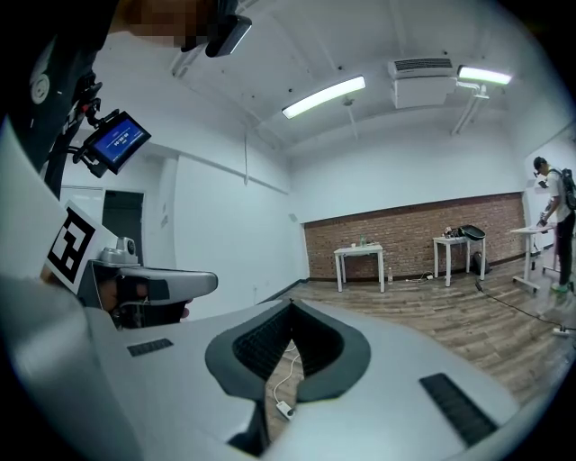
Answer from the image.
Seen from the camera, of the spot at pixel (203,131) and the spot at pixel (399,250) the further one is the spot at pixel (399,250).
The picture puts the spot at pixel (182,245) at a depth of 1.25 m.
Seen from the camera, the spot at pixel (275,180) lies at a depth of 2.84 m.
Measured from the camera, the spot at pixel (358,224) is 2.72 m away.
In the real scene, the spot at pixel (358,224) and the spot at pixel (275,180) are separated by 2.02 m, point to point.
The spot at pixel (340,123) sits 2.30 m from the camera.
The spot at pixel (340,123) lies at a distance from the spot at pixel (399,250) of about 2.85 m.
